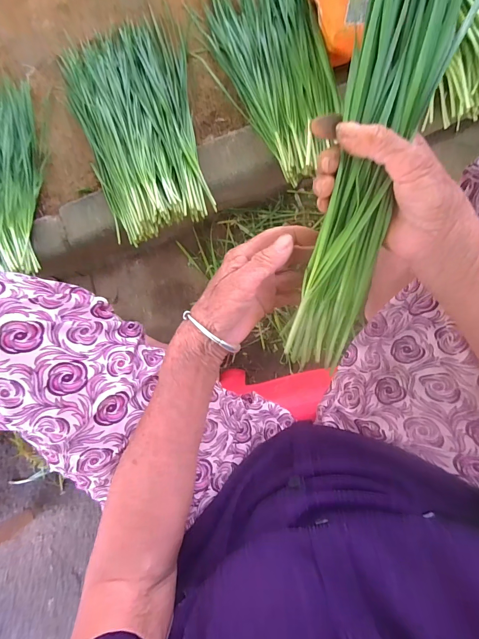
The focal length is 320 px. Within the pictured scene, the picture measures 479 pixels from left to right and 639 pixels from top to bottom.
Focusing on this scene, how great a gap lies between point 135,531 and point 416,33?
0.42 meters

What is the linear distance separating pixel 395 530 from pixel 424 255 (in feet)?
0.66

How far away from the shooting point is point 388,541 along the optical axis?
0.22 metres

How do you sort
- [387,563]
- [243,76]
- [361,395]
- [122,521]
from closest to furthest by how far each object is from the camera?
[387,563]
[122,521]
[361,395]
[243,76]

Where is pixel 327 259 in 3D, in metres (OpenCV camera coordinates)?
(0.072, -0.049, 0.257)

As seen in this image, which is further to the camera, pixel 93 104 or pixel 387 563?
pixel 93 104

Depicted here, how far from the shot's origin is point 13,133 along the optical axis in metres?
0.70

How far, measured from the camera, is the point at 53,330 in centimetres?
27.6

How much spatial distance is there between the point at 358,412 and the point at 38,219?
731 mm

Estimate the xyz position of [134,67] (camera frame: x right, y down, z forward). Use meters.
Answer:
(-0.206, -0.496, 0.623)

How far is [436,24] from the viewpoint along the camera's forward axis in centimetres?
21.0

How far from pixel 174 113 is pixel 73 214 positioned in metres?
0.29

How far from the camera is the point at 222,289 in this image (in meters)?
0.26

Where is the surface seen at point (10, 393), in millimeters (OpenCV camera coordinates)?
(-193, 62, 267)

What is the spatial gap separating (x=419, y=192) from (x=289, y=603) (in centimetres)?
28.4

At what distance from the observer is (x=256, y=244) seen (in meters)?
0.28

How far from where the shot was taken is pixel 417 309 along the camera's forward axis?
29.8 centimetres

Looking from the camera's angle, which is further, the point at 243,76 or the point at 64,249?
the point at 64,249

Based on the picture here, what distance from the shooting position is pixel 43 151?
0.70m

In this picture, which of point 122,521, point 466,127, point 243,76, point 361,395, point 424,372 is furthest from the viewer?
point 466,127

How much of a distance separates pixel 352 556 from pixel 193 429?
0.491 feet

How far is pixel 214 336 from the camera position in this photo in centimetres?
26.5

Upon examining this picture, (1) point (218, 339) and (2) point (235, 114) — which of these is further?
(2) point (235, 114)
